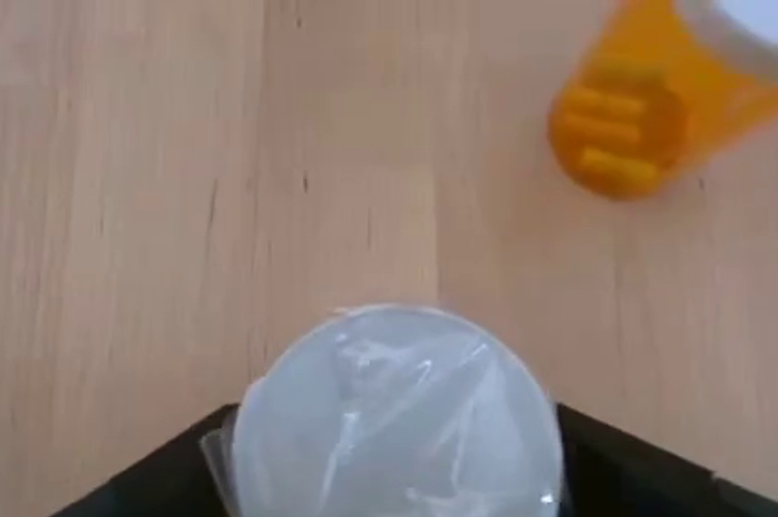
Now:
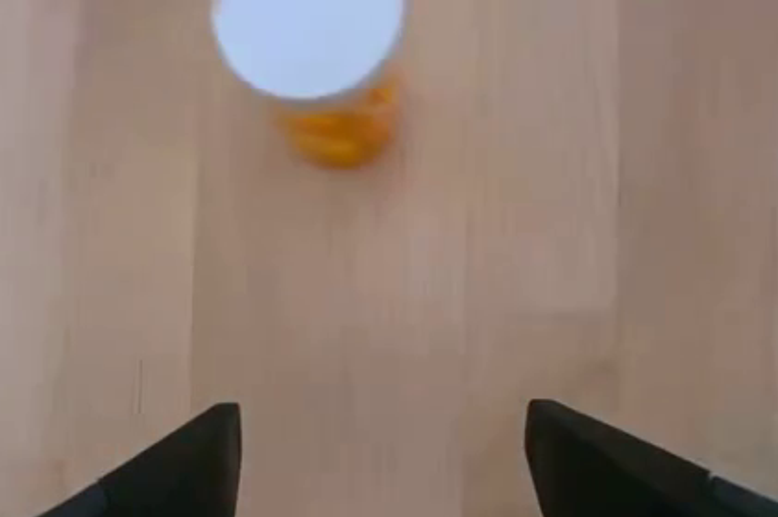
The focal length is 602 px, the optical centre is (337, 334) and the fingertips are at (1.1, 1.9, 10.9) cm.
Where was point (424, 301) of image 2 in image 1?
[741, 364]
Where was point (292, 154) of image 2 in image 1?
[562, 175]
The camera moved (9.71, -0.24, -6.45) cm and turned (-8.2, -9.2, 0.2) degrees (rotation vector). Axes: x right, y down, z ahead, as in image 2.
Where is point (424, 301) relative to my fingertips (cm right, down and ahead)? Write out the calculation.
In image 1: (741, 364)
Lens distortion: small
Corrected for the turn = (741, 364) rotated by (8.2, 9.2, -0.2) degrees = (902, 274)
Parallax in x = 902 − 424 = 478 px
Pixels from centre = 902 − 337 = 565 px
Depth = (focal length × move right − pixels from centre × move ahead) ÷ parallax = (602 × 9.71 − 565 × (-6.45)) ÷ 478 = (5845.42 − (-3644.25)) ÷ 478 = 9489.67 ÷ 478 = 19.9 cm
Right of the camera = (x − centre x) × depth ÷ focal length = (424 − 337) × 19.9 ÷ 602 = 2.9 cm
Down from the camera = (y − centre y) × depth ÷ focal length = (301 − 334) × 19.9 ÷ 602 = -1.1 cm
From the fingertips = (right, down, depth) − fingertips = (2.9, -1.1, 19.9) − (1.1, 1.9, 10.9) = (1.8, -3.0, 9.0) cm
Is that point where the fingertips would close? no
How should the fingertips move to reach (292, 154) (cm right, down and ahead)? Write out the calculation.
In image 1: (562, 175)
Lens distortion: small
Corrected for the turn = (562, 175) rotated by (8.2, 9.2, -0.2) degrees = (696, 60)
Parallax in x = 696 − 292 = 404 px
Pixels from centre = 696 − 337 = 359 px
Depth = (focal length × move right − pixels from centre × move ahead) ÷ parallax = (602 × 9.71 − 359 × (-6.45)) ÷ 404 = (5845.42 − (-2315.55)) ÷ 404 = 8160.97 ÷ 404 = 20.2 cm
Right of the camera = (x − centre x) × depth ÷ focal length = (292 − 337) × 20.2 ÷ 602 = -1.5 cm
Down from the camera = (y − centre y) × depth ÷ focal length = (154 − 334) × 20.2 ÷ 602 = -6.0 cm
From the fingertips = (right, down, depth) − fingertips = (-1.5, -6.0, 20.2) − (1.1, 1.9, 10.9) = (-2.6, -7.9, 9.3) cm
Is that point where the fingertips would close? no
